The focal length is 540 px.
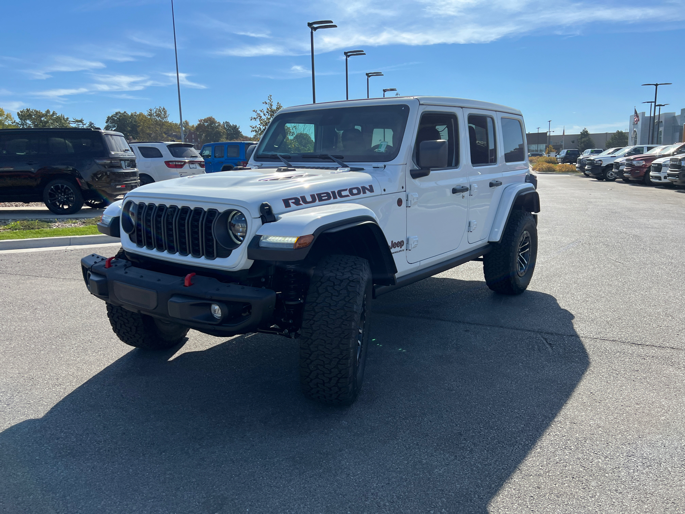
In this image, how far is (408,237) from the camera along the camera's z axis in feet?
13.3

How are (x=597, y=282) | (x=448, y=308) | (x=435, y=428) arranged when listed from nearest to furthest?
(x=435, y=428) → (x=448, y=308) → (x=597, y=282)

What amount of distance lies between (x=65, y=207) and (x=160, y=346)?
934 cm

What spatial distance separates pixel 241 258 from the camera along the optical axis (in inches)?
118

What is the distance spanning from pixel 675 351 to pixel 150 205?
13.3ft

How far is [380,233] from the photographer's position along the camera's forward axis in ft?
11.6

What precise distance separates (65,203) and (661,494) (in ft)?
40.8

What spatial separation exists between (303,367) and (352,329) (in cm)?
39

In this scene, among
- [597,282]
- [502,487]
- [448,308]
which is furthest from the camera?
[597,282]

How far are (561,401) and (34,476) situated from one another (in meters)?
3.00

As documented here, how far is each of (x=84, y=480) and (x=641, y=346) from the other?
406cm

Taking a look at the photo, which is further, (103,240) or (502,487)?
(103,240)

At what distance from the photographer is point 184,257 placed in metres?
3.23

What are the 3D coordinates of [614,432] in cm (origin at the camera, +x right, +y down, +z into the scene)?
(153, 99, 303)

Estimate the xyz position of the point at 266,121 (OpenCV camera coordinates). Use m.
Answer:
(-4.67, -8.35, 33.09)

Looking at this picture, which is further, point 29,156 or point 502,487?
point 29,156

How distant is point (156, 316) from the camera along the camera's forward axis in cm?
318

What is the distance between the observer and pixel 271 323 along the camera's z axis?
316 cm

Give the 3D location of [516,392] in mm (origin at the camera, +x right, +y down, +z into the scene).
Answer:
(1148, 892, 3543)

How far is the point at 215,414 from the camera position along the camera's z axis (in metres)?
3.28

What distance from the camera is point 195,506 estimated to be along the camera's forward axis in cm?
242

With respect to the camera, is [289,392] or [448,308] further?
[448,308]

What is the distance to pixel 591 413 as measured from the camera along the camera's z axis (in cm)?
325
